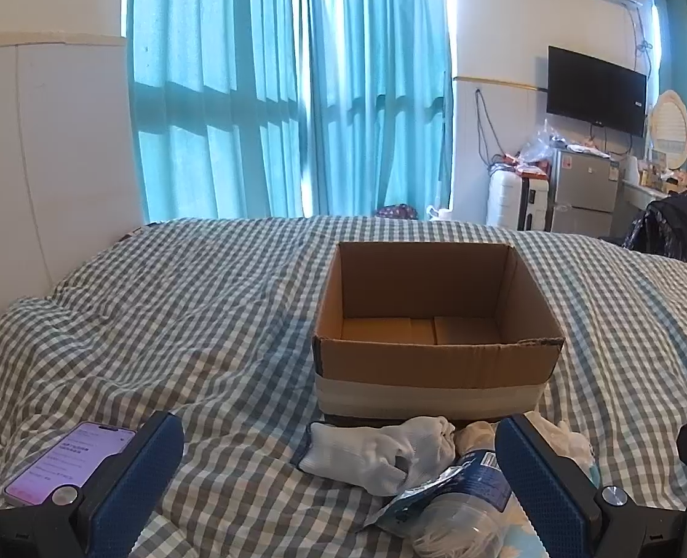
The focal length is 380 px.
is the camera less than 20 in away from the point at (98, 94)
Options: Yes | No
No
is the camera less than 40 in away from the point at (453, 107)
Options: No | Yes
No
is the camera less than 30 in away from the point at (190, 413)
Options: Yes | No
Yes
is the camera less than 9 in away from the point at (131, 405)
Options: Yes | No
No
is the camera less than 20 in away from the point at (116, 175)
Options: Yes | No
No
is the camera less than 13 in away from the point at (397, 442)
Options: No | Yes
Yes
